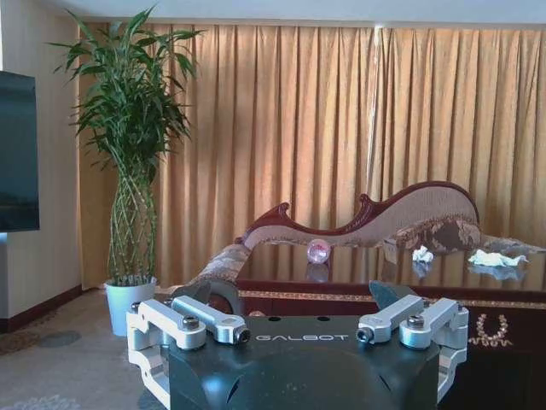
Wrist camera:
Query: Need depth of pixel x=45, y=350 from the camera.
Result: about 6.6 ft
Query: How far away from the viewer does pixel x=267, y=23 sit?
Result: about 9.1 ft
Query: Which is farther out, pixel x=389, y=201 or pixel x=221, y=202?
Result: pixel x=221, y=202
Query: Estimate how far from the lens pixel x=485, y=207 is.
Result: about 9.5 ft
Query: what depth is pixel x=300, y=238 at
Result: about 7.5 ft
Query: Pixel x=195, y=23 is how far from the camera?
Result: about 9.2 ft
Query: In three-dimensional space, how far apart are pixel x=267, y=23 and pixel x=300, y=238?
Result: about 6.0 ft
